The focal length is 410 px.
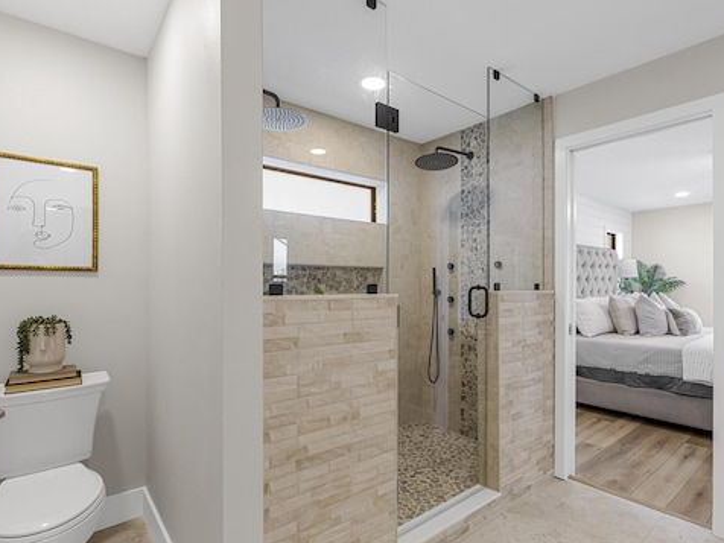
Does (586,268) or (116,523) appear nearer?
(116,523)

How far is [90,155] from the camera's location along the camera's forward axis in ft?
7.43

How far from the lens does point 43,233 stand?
7.03 ft

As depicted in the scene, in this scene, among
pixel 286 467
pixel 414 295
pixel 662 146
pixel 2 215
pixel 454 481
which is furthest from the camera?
pixel 662 146

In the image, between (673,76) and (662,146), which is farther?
(662,146)

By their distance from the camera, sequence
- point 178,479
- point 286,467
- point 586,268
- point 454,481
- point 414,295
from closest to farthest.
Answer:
point 286,467, point 178,479, point 454,481, point 414,295, point 586,268

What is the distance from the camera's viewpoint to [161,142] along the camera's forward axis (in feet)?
6.74

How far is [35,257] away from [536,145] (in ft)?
9.51

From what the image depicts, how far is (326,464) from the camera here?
61.2 inches

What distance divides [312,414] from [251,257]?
62 centimetres

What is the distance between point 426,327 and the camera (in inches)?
125

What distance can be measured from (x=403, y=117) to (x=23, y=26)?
6.10 feet

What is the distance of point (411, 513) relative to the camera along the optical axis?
2139 millimetres

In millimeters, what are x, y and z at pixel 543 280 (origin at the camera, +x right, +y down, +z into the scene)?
(1241, 65, 2709)

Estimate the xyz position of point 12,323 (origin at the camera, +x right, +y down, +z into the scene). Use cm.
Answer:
(-161, 25, 207)

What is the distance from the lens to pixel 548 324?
8.53ft

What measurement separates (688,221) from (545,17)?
5.88 metres

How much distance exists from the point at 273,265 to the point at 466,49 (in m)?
1.69

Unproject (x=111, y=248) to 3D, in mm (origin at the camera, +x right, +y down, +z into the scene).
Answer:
(-1300, -113, 2313)

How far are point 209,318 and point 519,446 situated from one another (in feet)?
6.47

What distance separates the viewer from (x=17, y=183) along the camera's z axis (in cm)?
209

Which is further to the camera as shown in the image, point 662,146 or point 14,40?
point 662,146

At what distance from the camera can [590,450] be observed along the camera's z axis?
9.86ft
